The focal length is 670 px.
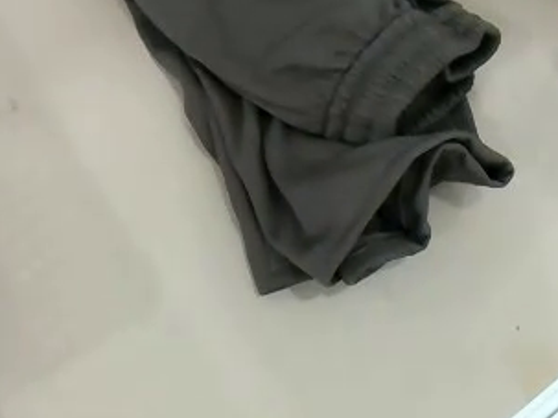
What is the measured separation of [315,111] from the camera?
44.4 cm

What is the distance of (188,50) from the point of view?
46.7cm

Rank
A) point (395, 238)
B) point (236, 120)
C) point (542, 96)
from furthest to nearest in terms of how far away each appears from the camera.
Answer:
point (542, 96) → point (236, 120) → point (395, 238)

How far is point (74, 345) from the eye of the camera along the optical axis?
44.6 cm

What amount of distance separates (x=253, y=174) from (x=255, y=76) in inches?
2.67

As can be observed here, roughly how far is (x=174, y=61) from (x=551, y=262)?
13.00 inches

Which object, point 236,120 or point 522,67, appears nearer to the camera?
point 236,120

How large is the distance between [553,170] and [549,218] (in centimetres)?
4.1

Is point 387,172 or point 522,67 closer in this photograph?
point 387,172

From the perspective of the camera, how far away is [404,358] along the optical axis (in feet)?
1.536

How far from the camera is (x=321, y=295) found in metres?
0.473

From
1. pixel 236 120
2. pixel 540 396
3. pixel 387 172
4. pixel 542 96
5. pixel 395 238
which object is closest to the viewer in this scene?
pixel 387 172

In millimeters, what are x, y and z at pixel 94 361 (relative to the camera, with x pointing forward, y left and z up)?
(444, 128, -106)

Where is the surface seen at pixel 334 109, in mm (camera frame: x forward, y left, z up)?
(440, -37, 66)

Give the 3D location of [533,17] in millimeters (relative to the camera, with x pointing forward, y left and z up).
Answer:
(555, -230, 174)

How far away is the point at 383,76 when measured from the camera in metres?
0.428

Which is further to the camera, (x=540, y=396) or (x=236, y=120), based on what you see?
(x=540, y=396)

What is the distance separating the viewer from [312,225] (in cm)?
42.6

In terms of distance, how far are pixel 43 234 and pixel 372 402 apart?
268 mm

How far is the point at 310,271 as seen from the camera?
1.383 ft

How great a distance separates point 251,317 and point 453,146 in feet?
0.600

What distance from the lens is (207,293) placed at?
0.465m

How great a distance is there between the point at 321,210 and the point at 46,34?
0.880 feet
